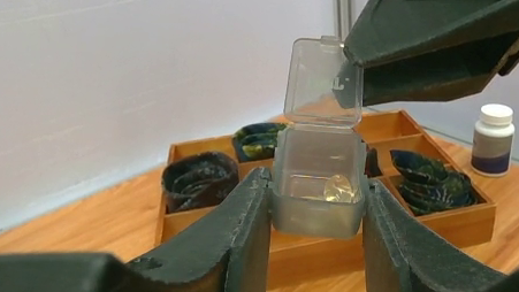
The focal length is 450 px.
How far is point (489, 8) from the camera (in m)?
0.170
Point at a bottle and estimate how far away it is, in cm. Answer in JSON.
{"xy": [494, 129], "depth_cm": 57.1}
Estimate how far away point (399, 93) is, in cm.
18.9
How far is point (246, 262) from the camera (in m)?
0.095
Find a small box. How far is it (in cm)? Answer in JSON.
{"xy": [320, 181], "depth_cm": 13.8}
